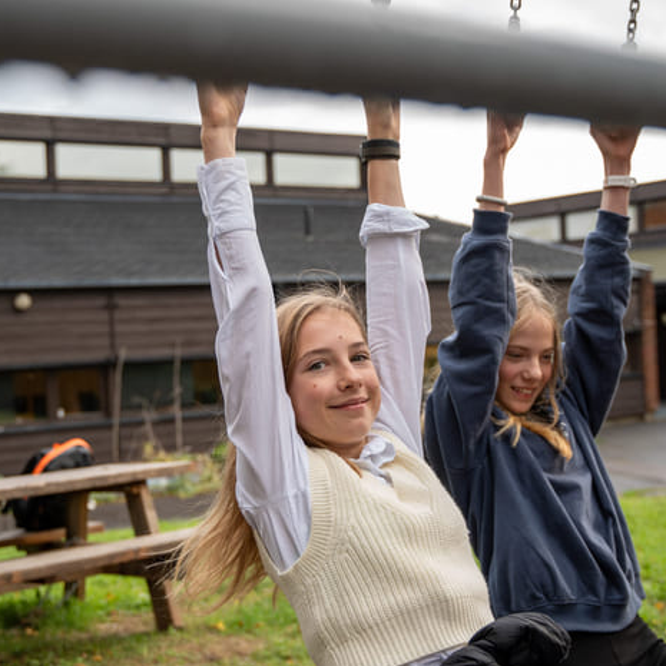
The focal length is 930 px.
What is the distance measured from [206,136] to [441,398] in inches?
36.9

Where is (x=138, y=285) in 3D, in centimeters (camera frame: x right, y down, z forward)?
(-294, -71, 1388)

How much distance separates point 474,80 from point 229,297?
141cm

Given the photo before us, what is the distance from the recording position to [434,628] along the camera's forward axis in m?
1.71

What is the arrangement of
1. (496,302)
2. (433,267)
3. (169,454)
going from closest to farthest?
(496,302) → (169,454) → (433,267)

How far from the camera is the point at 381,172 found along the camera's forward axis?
2.12 metres

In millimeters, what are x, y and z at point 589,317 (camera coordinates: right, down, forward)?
(688, -42, 2527)

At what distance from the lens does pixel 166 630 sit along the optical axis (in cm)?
495

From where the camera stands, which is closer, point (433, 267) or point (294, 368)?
point (294, 368)

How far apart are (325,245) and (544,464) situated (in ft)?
49.4

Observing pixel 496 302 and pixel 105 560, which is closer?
pixel 496 302

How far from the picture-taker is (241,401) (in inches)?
67.1

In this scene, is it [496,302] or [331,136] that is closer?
[496,302]

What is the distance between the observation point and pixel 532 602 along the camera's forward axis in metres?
2.11

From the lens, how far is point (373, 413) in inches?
77.5

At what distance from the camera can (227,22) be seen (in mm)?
288

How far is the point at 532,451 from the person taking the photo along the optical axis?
2274mm

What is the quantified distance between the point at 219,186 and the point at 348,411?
0.53 metres

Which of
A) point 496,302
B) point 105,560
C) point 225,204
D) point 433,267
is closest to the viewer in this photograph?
point 225,204

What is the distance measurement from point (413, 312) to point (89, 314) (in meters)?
12.0

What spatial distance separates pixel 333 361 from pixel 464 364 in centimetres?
39

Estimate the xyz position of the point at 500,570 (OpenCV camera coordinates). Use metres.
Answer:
(0.39, 0.55, 2.16)

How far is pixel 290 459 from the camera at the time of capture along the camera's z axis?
5.68ft
